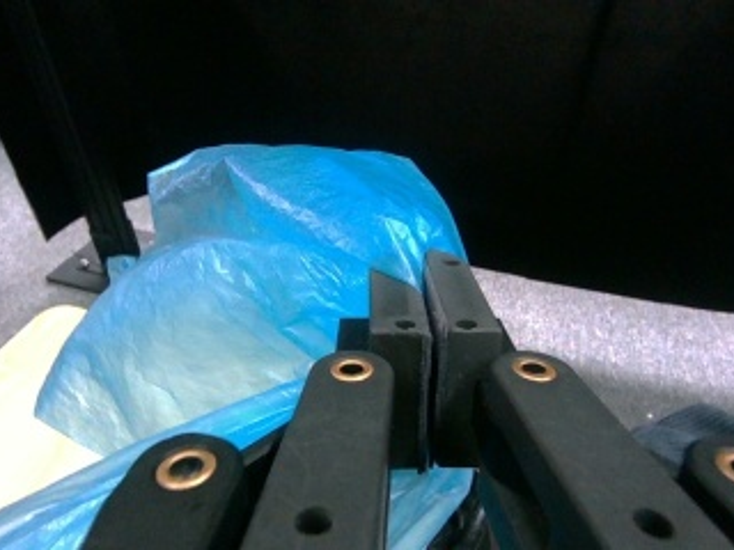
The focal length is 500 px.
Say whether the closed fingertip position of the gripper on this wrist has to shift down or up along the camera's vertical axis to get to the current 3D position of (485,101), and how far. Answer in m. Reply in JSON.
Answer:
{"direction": "up", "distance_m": 0.372}

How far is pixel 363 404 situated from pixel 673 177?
118.7cm

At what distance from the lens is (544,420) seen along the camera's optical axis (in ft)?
0.204

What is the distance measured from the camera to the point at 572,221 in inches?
46.05

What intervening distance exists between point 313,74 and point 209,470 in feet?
3.780

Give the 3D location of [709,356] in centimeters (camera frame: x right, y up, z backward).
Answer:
(93.0, -22.1, -133.9)

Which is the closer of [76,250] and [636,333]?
[636,333]

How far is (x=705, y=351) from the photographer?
1.348 meters

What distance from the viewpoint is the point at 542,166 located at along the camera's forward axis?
1.104 m

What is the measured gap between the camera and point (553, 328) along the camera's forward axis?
138.8cm

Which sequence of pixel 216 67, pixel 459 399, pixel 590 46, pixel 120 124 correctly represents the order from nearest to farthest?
pixel 459 399
pixel 590 46
pixel 216 67
pixel 120 124

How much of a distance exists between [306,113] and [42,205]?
0.733 m

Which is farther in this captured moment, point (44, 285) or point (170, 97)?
point (44, 285)

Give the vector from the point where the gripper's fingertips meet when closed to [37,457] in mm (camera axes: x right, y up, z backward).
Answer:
(-282, -144, -296)

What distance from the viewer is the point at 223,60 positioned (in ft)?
3.747

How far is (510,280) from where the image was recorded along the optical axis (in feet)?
5.031

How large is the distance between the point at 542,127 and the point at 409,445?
108.6 centimetres

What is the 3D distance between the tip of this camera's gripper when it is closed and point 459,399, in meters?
0.034

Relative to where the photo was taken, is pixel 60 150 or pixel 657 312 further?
pixel 657 312

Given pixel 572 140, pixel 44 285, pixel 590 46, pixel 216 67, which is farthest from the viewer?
pixel 44 285

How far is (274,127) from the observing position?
1.211 m

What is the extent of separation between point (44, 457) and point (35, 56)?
1.041 m

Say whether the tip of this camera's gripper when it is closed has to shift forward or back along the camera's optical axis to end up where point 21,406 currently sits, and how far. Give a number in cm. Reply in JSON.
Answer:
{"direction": "forward", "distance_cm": 33.3}

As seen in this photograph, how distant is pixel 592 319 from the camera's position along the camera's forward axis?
56.02 inches

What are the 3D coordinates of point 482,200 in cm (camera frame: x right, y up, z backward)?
(27.8, 17.9, -119.5)

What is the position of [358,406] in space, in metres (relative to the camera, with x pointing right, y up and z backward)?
(-0.001, -0.017, -0.065)

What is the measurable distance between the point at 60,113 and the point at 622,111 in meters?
1.254
